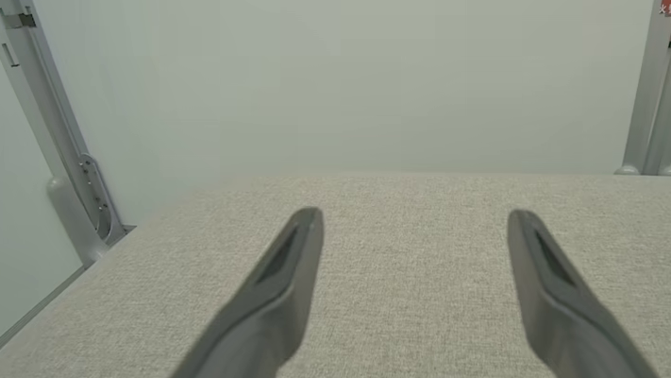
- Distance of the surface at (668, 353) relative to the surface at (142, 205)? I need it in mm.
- 941 millimeters or so.
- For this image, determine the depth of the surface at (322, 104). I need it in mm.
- Roughly 769 millimeters.
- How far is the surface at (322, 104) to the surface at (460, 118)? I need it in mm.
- Somewhere around 225 millimeters.
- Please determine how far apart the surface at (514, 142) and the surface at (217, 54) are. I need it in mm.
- They're about 497 millimeters apart.
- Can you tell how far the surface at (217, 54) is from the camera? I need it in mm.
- About 777 millimeters from the camera.
